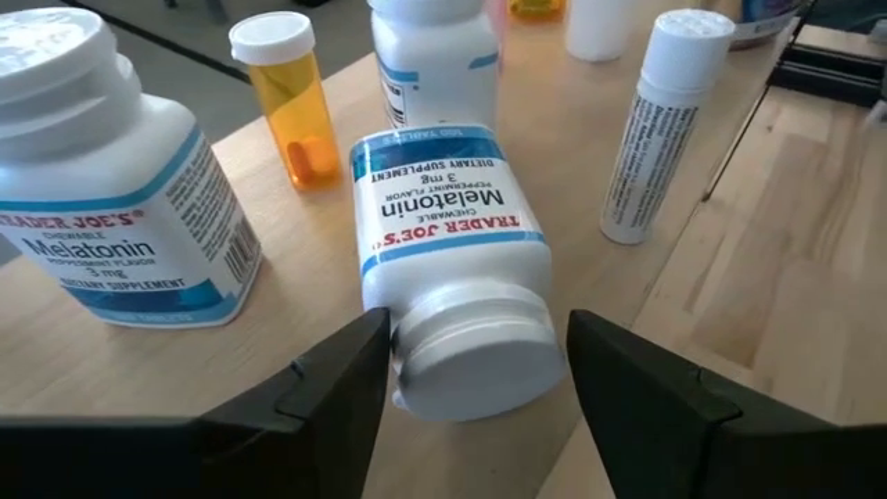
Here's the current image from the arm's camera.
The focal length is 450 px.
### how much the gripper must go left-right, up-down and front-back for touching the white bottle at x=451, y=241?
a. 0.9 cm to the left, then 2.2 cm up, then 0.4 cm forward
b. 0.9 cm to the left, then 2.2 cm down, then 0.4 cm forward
a.

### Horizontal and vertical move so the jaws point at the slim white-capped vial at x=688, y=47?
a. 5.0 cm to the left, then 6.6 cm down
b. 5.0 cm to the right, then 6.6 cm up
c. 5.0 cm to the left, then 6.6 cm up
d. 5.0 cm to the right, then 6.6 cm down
b.

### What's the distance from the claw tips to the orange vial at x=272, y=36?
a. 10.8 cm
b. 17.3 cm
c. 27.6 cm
a.

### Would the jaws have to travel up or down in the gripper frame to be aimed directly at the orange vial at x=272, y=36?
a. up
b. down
a.

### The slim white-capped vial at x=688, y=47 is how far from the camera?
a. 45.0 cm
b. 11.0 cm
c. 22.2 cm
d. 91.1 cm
b.

